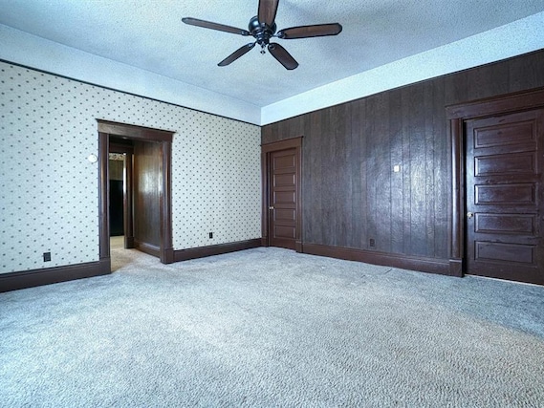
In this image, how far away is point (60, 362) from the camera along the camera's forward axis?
6.02 ft

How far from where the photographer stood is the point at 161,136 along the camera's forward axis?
473 cm

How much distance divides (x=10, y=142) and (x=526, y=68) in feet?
20.6

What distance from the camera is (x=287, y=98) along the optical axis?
5.84 meters

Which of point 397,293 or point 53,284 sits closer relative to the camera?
point 397,293

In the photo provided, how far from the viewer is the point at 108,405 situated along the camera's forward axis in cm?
143

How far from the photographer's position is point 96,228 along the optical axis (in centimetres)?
405

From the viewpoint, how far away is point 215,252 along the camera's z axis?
214 inches

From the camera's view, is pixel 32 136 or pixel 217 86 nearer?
pixel 32 136

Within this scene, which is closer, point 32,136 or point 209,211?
point 32,136

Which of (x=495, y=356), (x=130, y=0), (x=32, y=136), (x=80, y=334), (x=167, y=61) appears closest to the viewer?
(x=495, y=356)

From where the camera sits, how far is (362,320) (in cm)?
235

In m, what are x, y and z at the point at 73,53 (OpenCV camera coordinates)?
(-2.73, -2.08, 3.86)

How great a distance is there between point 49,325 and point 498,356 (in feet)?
11.4

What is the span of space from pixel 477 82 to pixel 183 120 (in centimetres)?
460

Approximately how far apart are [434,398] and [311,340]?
85 cm

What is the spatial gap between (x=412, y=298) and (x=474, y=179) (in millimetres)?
1968

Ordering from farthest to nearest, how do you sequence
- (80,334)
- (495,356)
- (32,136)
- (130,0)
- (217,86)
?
(217,86) > (32,136) > (130,0) > (80,334) > (495,356)

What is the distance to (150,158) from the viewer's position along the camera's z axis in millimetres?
5399

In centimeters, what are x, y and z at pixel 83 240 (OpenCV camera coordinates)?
(-265, 51, 395)

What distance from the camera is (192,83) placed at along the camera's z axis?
16.6 feet

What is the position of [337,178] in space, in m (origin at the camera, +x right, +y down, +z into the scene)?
(1.22, -0.48, 4.97)

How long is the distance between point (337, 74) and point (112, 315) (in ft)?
15.3
